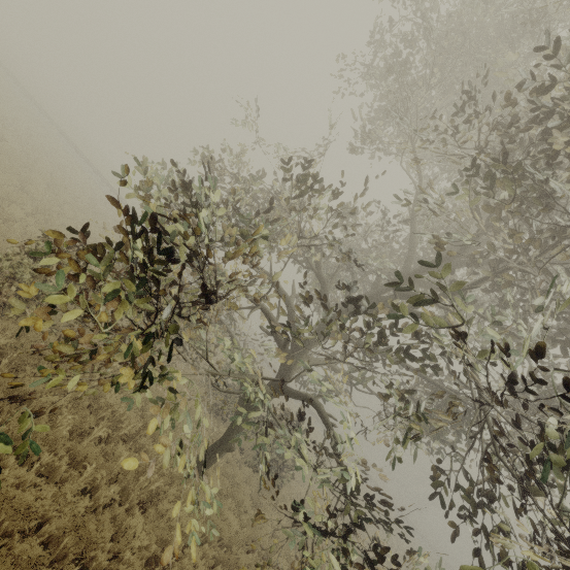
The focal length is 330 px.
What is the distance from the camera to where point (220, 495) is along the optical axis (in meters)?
10.4

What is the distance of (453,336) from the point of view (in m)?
3.04

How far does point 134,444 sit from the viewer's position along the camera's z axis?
8.75 m

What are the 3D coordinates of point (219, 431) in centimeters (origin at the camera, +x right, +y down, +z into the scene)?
(-258, 575, 1337)

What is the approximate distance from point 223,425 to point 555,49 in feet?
47.5

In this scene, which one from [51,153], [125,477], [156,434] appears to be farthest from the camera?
[51,153]

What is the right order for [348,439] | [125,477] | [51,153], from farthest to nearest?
[51,153] > [125,477] > [348,439]

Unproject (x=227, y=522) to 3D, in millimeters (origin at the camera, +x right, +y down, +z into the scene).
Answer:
(-1555, 6444, 9335)

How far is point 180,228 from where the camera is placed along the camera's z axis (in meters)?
4.70

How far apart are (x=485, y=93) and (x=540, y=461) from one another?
36.5ft

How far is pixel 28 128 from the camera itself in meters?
22.8

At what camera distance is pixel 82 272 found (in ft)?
12.2

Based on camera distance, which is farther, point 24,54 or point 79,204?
point 24,54

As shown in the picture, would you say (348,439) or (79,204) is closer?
(348,439)

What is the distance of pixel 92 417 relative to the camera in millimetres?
7768

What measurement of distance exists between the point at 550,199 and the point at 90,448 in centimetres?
889

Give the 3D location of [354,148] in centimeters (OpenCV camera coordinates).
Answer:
(215, -423, 998)

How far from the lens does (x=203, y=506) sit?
445cm

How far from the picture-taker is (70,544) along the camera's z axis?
18.0ft

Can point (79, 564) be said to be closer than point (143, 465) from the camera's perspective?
Yes

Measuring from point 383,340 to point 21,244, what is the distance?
8.24 m
